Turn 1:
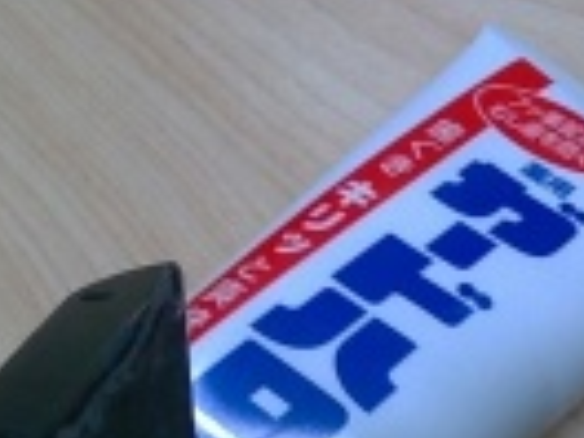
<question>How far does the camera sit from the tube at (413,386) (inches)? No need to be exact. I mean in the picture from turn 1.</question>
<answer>The distance between the lens and the tube at (413,386) is 5 inches.</answer>
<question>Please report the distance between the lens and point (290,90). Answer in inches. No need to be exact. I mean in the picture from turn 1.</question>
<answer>The distance from the camera to point (290,90) is 7 inches.</answer>
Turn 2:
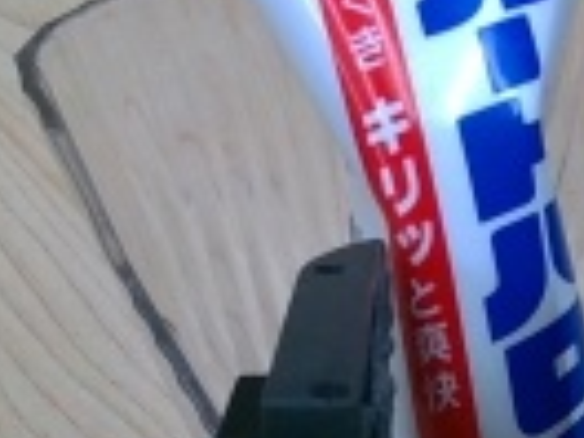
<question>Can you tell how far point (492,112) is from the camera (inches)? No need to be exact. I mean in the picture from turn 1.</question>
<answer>The scene depth at point (492,112) is 6 inches.</answer>
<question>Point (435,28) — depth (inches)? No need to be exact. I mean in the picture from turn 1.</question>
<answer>The scene depth at point (435,28) is 7 inches.</answer>
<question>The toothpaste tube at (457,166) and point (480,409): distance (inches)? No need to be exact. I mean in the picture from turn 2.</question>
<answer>Measured point to point, the toothpaste tube at (457,166) and point (480,409) are 1 inch apart.</answer>
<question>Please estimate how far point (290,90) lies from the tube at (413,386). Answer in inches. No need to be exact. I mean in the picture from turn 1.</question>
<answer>The direct distance between point (290,90) and the tube at (413,386) works out to 3 inches.</answer>
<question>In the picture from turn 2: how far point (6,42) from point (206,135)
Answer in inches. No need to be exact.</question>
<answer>Straight-line distance, point (6,42) to point (206,135): 7 inches.</answer>
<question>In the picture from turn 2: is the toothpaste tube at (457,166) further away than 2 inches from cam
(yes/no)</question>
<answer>yes</answer>
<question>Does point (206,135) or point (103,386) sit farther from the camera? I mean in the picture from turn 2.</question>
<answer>Ranking point (206,135) and point (103,386) by depth, the farther comes out as point (103,386).</answer>
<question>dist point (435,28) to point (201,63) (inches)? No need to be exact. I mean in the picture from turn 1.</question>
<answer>The distance from point (435,28) to point (201,63) is 2 inches.</answer>
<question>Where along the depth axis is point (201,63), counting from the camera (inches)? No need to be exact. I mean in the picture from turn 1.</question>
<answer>The depth of point (201,63) is 7 inches.</answer>
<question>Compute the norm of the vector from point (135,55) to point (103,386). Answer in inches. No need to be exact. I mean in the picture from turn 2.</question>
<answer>The actual distance between point (135,55) and point (103,386) is close to 4 inches.</answer>
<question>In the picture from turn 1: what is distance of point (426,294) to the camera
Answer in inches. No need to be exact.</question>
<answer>The distance between the lens and point (426,294) is 5 inches.</answer>
